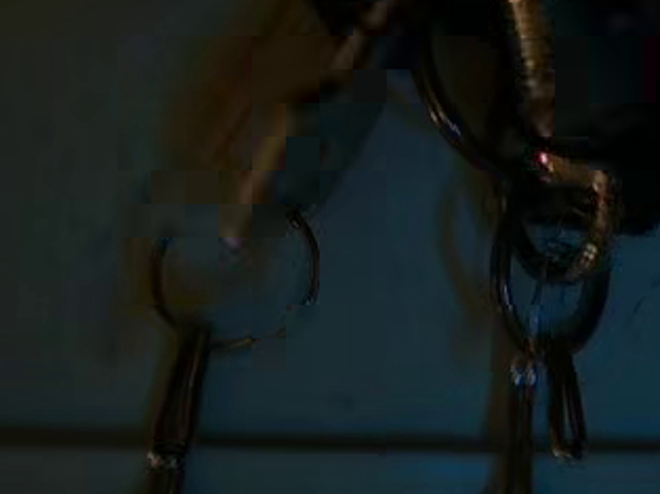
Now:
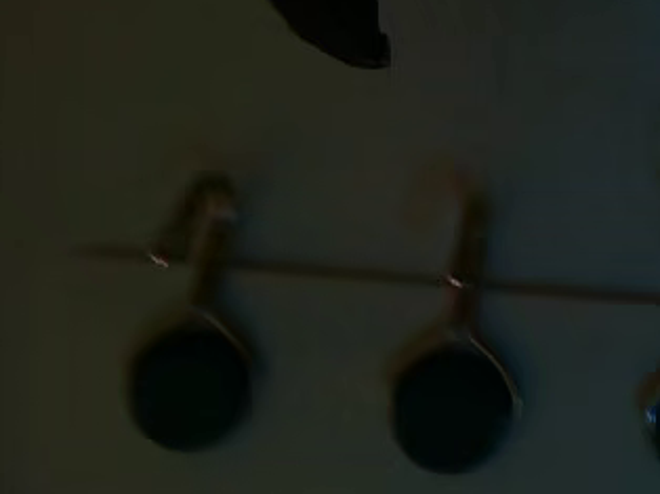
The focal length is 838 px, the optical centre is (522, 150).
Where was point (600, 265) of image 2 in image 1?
out of view
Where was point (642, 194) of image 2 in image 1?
[63, 288]
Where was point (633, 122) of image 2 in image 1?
[53, 186]
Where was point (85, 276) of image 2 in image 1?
out of view
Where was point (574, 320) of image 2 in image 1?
out of view
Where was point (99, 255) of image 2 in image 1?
out of view
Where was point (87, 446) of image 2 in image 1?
out of view
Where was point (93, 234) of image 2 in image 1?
out of view
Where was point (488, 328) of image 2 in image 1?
out of view
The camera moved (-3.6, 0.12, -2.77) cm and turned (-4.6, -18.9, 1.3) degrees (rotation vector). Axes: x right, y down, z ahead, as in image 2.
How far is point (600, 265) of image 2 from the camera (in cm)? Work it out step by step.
In image 1: out of view, so can't triangulate
Depth ≈ 12.9 cm
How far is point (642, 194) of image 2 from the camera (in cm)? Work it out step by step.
In image 1: (63, 288)
Lens distortion: small
Without the rotation = (63, 288) rotated by (4.6, 18.9, -1.3) degrees = (382, 214)
Shift in x = 382 − 642 = -260 px
Pixels from centre = 382 − 522 = -140 px
Depth = (focal length × move right − pixels from centre × move ahead) / shift = (838 × (-3.6) − (-140) × (-2.77)) / (-260) = (-3016.8 − 387.8) / (-260) = -3404.6 / (-260) = 13.1 cm
